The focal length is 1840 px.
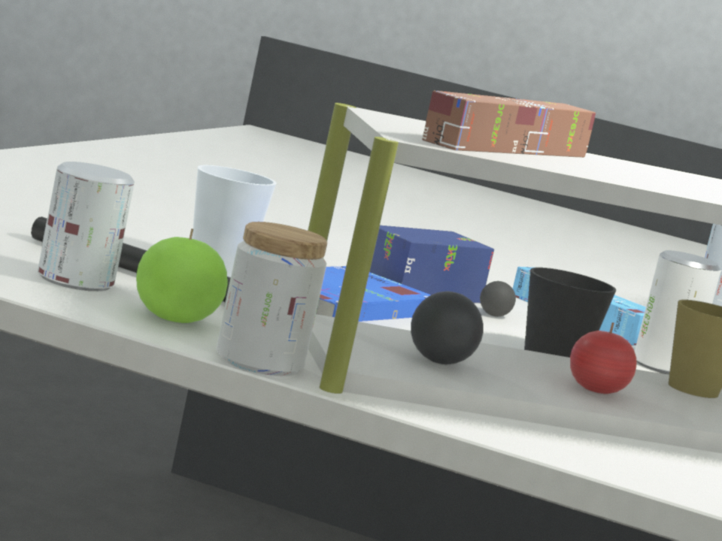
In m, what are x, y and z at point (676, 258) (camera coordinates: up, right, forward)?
(0.013, 0.329, 1.920)

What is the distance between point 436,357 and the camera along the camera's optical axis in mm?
1660

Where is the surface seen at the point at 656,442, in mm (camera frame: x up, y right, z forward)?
(-154, 263, 1642)

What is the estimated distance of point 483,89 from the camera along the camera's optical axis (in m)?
4.216

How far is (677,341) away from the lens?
70.34 inches

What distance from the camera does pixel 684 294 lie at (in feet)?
6.287

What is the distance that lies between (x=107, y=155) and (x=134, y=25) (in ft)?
5.916

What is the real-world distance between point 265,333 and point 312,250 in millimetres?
81

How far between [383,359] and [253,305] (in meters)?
0.150

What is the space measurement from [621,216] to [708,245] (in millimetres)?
958

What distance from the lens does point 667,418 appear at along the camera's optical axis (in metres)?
1.666

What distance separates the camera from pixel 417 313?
5.463 feet

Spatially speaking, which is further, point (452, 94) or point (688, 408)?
point (688, 408)

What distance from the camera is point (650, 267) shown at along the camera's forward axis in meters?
2.622

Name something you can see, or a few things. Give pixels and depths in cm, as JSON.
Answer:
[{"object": "cup", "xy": [228, 207], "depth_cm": 189.3}, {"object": "box", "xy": [507, 125], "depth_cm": 161.6}]

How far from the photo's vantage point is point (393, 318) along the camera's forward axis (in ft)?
6.264

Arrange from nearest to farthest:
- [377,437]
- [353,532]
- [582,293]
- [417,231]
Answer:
[377,437] → [582,293] → [417,231] → [353,532]

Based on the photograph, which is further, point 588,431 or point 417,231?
point 417,231
